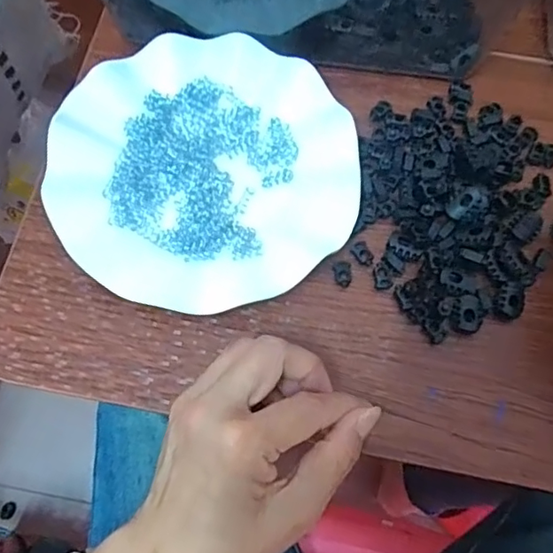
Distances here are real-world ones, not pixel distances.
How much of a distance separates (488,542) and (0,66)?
560mm

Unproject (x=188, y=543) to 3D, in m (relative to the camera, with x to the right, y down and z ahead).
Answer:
(-0.039, 0.117, 0.236)

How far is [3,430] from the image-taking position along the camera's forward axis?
0.770 m

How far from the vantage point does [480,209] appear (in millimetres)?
327

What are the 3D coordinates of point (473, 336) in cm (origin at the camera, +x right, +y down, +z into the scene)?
(11.6, 3.5, 31.9)

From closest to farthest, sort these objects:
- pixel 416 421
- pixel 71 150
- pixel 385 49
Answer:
pixel 416 421, pixel 71 150, pixel 385 49

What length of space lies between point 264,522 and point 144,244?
0.169 m

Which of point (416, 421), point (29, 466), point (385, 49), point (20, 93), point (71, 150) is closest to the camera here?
point (416, 421)

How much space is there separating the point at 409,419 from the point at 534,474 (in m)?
0.075

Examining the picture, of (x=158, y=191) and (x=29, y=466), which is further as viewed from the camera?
(x=29, y=466)

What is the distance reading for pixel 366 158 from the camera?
34.7cm

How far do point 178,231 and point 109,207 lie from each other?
44 mm

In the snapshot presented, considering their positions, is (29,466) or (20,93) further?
(29,466)

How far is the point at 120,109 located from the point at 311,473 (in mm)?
246

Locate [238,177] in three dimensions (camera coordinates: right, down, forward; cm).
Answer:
(-2.4, -6.2, 34.2)

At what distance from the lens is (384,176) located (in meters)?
0.342

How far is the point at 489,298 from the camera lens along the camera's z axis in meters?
0.317

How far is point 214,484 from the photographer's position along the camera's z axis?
8.94 inches

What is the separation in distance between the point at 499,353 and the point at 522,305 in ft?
0.104

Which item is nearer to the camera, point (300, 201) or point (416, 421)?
point (416, 421)

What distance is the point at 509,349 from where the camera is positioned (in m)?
0.315

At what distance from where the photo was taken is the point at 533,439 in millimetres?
300

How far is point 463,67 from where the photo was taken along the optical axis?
0.369m
